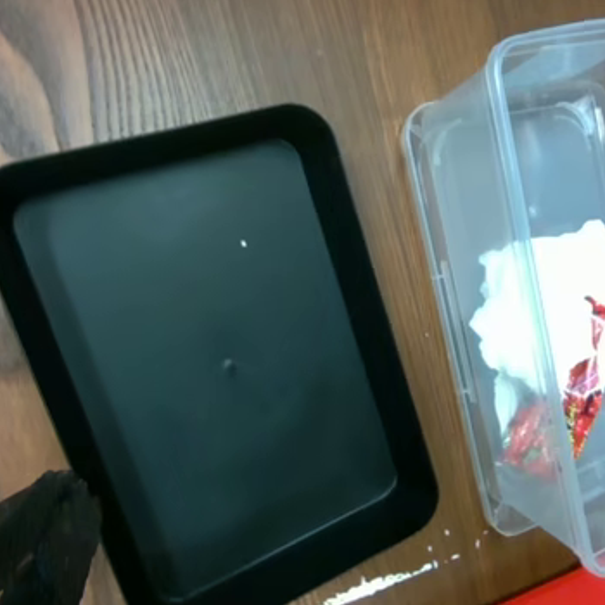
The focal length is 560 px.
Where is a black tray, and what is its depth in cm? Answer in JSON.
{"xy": [173, 239], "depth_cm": 32.4}
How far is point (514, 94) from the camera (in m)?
0.390
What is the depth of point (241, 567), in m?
0.345
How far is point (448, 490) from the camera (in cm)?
40.3
